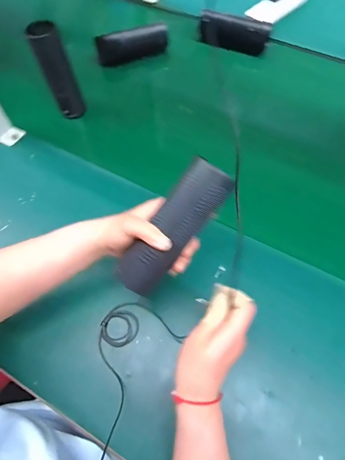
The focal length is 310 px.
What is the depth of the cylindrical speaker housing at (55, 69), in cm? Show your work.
Opposite edges: (37, 21), (74, 119)
Actual span ≈ 19.2 cm
Apparent span = √((74 - 37)² + (119 - 21)²) = 105 px
Depth = focal length × actual span / apparent span = 310 × 19.2 / 105 = 56.7 cm
